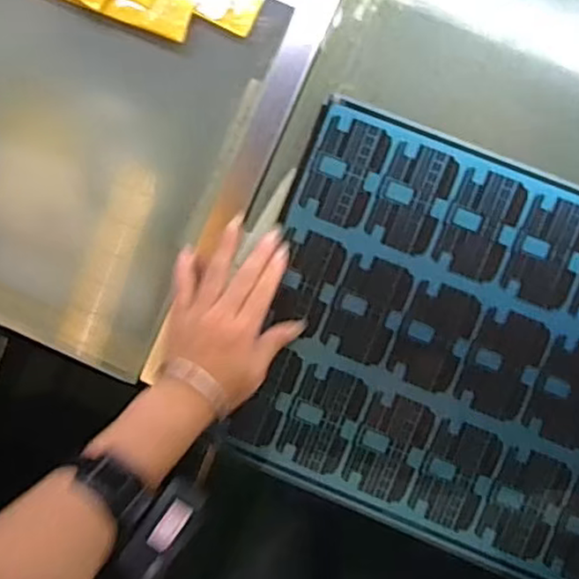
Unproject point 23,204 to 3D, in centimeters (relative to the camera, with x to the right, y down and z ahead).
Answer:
(-26.2, -8.3, 66.9)

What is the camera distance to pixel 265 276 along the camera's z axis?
1.851 feet

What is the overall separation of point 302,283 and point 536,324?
0.681 ft

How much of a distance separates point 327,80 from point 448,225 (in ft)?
0.55

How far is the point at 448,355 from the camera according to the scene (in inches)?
21.77

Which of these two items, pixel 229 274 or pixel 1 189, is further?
pixel 1 189

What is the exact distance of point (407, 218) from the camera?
0.56 meters

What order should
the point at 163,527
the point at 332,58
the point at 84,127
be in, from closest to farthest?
1. the point at 163,527
2. the point at 332,58
3. the point at 84,127

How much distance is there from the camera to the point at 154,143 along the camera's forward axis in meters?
0.65

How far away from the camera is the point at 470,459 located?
54.4 cm

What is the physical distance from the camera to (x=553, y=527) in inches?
20.85

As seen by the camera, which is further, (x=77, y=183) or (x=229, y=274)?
(x=77, y=183)

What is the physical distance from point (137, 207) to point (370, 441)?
330 mm

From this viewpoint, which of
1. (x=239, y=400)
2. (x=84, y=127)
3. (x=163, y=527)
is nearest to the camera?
(x=163, y=527)

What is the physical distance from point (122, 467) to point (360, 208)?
0.958 ft

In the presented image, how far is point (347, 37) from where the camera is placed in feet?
1.92

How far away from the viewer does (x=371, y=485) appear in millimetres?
555

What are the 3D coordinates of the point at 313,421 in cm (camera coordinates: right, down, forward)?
(2.2, 11.9, 56.7)

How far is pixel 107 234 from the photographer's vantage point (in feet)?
2.22

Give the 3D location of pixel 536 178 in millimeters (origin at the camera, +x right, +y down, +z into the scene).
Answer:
(214, -96, 550)

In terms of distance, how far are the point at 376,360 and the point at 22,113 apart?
16.20 inches

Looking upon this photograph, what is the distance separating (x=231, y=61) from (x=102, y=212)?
19.9 cm

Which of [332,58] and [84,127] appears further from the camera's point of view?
[84,127]
